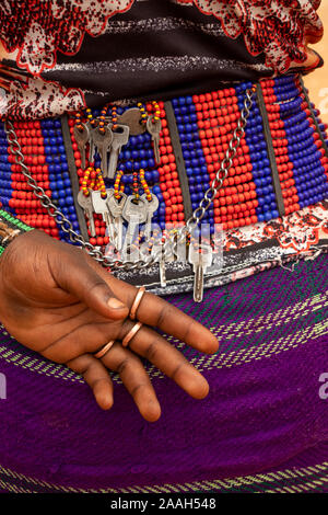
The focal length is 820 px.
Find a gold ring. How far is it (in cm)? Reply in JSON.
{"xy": [137, 302], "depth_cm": 59.5}
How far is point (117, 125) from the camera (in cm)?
63.4
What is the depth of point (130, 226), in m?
0.649
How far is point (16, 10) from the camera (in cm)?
61.4
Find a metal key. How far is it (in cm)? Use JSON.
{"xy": [199, 266], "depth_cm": 64.1}
